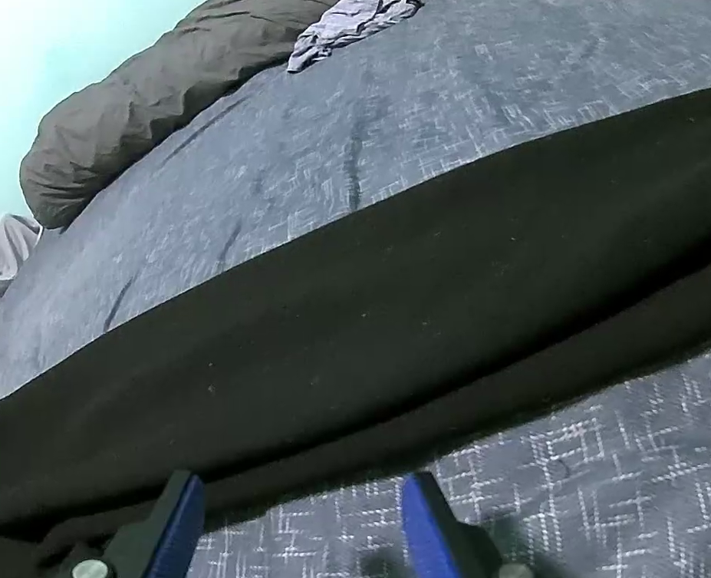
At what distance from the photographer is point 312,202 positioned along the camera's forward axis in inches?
12.82

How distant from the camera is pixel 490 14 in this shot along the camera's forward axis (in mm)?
434

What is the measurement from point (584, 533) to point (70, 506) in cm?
24.9

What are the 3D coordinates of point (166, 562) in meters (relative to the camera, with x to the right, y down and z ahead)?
(-0.036, 0.053, 0.075)

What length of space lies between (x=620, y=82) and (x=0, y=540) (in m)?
0.52

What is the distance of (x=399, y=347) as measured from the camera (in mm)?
165

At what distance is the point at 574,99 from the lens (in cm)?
25.0

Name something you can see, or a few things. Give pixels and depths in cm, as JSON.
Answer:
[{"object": "long dark garment", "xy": [457, 312], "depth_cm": 16.1}, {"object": "small crumpled blue-grey cloth", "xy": [350, 21], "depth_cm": 62.9}]

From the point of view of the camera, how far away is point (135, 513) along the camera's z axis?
0.19 m

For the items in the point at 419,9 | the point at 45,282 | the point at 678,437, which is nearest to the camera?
the point at 678,437

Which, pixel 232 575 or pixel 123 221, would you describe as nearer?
pixel 232 575

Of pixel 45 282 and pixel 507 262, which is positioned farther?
pixel 45 282

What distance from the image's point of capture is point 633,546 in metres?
0.10

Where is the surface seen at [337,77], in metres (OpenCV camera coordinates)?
(-0.016, -0.259, 0.534)

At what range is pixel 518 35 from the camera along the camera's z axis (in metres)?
0.36

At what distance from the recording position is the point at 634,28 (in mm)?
273

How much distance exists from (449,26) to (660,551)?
523mm

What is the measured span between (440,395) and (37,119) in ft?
4.79
